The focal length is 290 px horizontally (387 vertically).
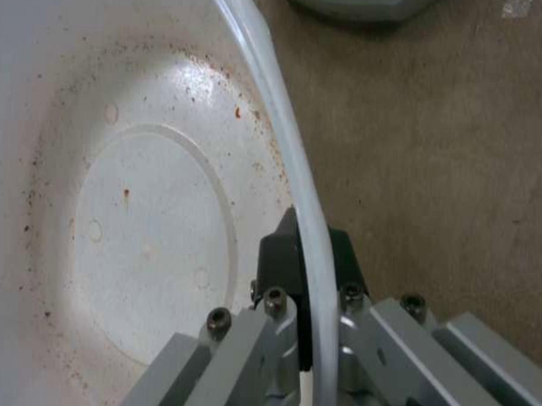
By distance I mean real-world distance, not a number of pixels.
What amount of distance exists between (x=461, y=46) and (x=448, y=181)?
0.22 m

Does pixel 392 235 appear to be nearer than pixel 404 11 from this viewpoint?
No

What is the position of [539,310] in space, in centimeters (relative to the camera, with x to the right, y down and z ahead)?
(55.1, 16.5, 58.5)

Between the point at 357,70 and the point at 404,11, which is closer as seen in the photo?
the point at 404,11

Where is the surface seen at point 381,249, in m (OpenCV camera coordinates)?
(0.274, 0.086, 0.715)

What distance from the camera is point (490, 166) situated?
0.60m

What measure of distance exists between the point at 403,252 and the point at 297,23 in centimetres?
50.5

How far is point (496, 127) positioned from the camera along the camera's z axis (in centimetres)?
59.7

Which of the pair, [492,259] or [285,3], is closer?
[492,259]

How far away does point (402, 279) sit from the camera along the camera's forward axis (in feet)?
2.29

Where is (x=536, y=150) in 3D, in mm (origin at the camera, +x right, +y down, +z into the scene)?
(535, -79, 572)

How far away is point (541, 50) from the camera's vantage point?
1.830ft

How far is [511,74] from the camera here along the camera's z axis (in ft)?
1.90

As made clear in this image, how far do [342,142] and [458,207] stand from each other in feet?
0.92

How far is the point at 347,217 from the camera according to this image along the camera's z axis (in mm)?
748

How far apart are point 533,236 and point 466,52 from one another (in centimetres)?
31.6

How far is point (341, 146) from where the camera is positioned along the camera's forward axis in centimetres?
73.8

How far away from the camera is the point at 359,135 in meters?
0.71

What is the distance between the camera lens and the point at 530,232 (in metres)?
0.58

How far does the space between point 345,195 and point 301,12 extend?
0.37 meters

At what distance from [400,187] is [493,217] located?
191 mm
